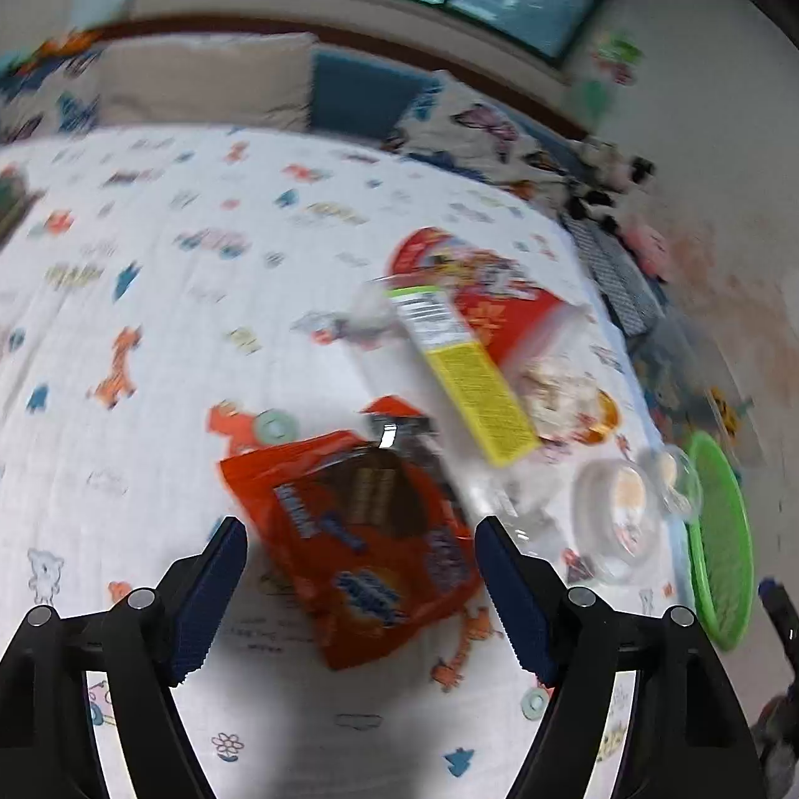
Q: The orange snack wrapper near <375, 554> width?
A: 7.6 cm
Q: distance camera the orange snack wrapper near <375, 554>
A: 14.8 cm
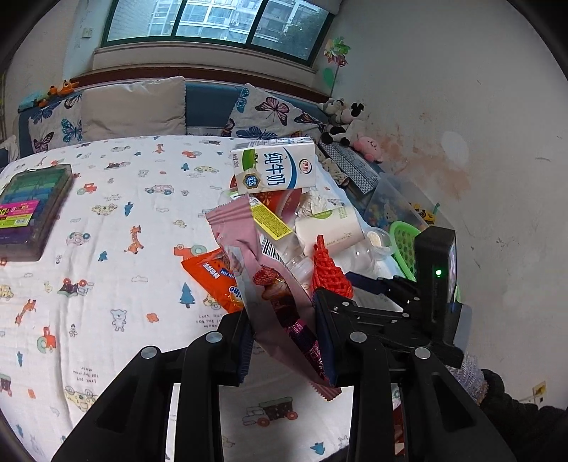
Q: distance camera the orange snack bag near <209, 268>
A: 24.7 cm
